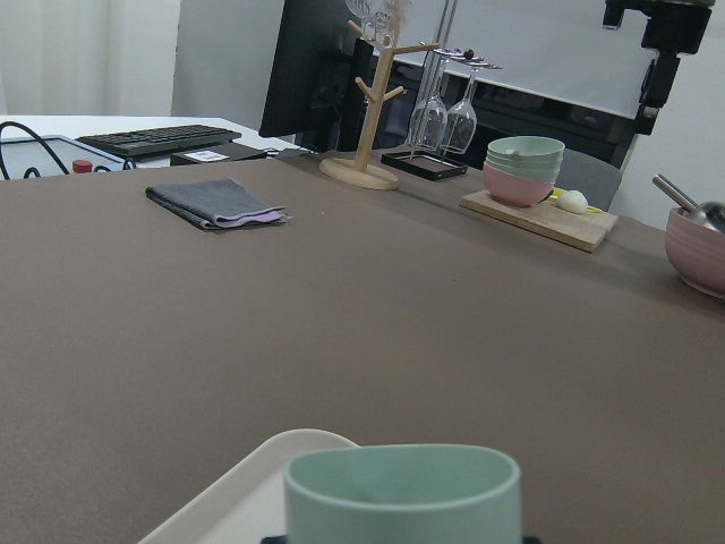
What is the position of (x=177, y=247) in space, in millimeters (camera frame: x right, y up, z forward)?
(-181, 27, 514)

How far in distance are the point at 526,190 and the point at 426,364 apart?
0.60 meters

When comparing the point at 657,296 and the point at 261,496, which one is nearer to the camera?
the point at 261,496

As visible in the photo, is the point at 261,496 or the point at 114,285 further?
the point at 114,285

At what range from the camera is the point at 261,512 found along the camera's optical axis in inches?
9.97

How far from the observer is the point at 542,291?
0.64 meters

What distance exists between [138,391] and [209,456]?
6.7 centimetres

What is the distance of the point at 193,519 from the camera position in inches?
9.18

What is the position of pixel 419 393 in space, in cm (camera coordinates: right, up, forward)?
(4.1, -8.5, 38.0)

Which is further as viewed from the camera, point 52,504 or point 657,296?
point 657,296

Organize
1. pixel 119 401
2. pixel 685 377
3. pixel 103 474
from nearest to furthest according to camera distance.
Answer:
pixel 103 474 → pixel 119 401 → pixel 685 377

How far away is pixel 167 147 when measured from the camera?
1.19 metres

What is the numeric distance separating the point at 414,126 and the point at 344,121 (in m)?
0.18

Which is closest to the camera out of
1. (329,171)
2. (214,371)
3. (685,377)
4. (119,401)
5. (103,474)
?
(103,474)

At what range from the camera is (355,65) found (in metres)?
1.17

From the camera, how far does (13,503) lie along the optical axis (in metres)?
0.23

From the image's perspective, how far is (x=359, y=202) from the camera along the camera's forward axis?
0.82 metres

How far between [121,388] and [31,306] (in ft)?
0.37

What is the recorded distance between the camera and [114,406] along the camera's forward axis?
0.981 ft

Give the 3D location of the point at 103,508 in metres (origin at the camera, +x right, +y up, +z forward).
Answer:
(-0.118, -0.106, 0.239)

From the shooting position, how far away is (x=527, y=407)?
0.40 metres

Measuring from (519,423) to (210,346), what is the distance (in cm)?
22.7

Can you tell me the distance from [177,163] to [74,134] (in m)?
0.38
